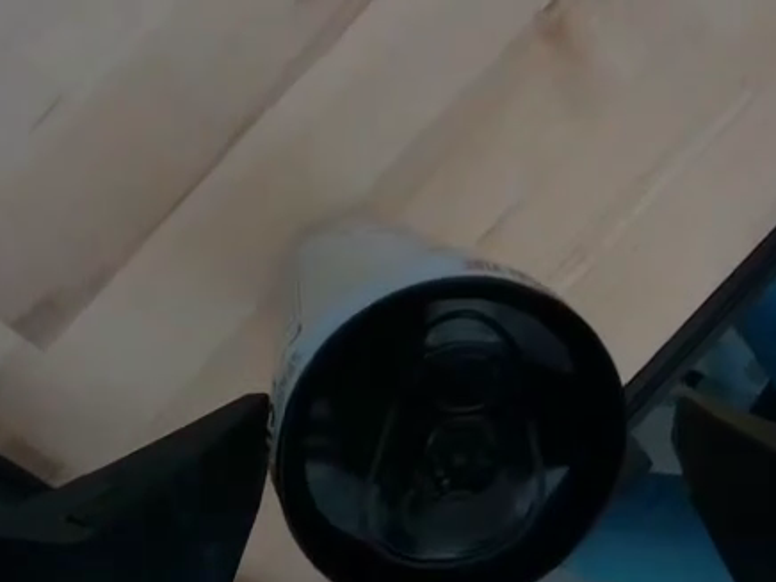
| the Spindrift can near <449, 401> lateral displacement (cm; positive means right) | -0.7 |
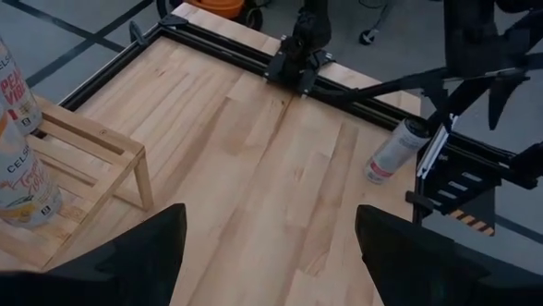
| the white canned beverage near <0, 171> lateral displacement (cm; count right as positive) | -20.6 |
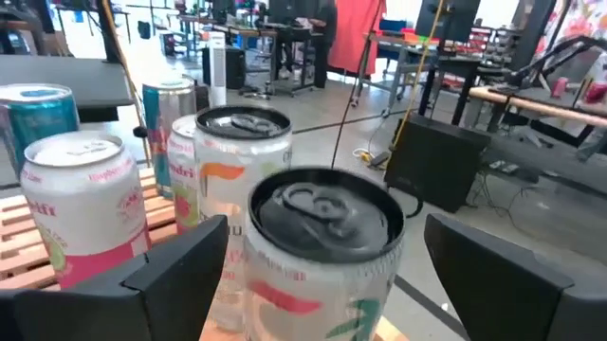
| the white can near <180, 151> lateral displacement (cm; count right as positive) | -10.5 |
